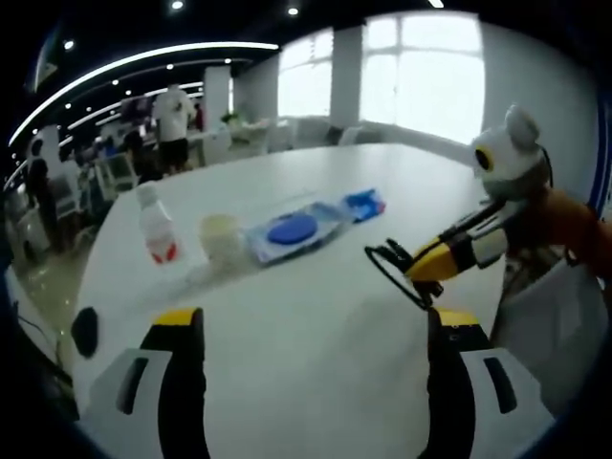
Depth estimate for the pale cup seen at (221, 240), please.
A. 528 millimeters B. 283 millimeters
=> B
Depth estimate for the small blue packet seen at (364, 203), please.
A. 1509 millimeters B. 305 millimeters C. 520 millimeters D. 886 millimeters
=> C
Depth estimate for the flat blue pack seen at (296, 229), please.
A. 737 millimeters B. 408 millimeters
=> B
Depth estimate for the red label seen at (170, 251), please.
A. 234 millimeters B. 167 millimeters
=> A
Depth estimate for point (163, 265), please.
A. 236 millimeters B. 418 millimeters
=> A
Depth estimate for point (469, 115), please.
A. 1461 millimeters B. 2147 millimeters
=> A
